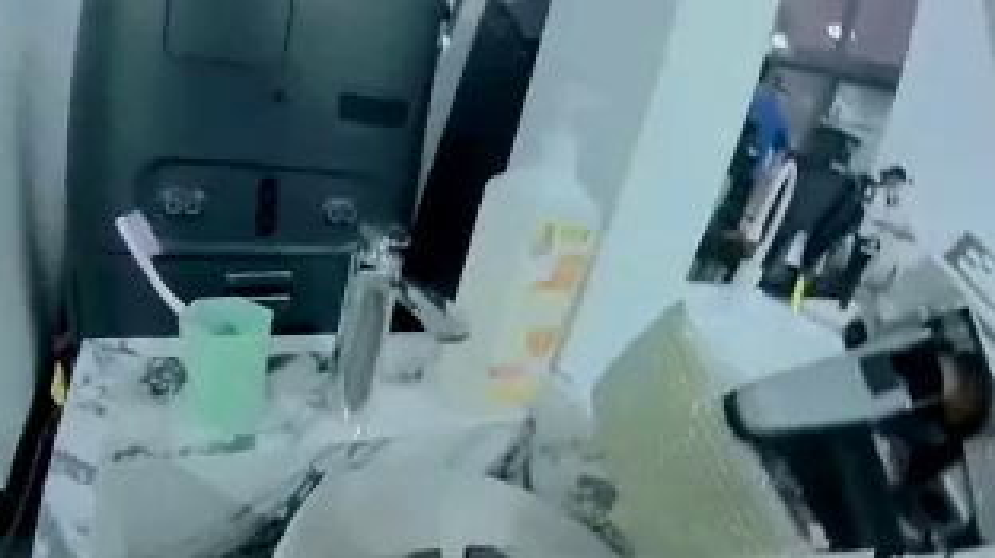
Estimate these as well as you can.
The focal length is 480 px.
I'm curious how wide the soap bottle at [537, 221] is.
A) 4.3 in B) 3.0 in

A

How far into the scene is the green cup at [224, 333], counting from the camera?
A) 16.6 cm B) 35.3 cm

B

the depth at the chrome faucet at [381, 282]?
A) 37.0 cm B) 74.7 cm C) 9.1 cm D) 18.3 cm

A

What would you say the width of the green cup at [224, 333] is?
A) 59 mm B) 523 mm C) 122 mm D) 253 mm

A

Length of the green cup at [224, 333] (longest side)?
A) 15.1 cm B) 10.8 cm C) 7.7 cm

B

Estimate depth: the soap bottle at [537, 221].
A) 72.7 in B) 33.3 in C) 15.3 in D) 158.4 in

C

